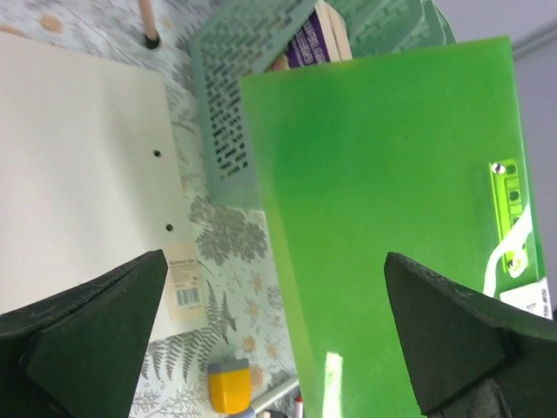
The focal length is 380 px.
<question>At which pixel can you see the floral cloth, and how far away, in millimetres?</question>
<answer>[230, 235], 485 millimetres</answer>
<question>The cream folder at pixel [30, 183] to the point at [414, 47], how far in millimetres? Number only.</question>
<answer>539</answer>
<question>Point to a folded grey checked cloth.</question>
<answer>not in frame</answer>
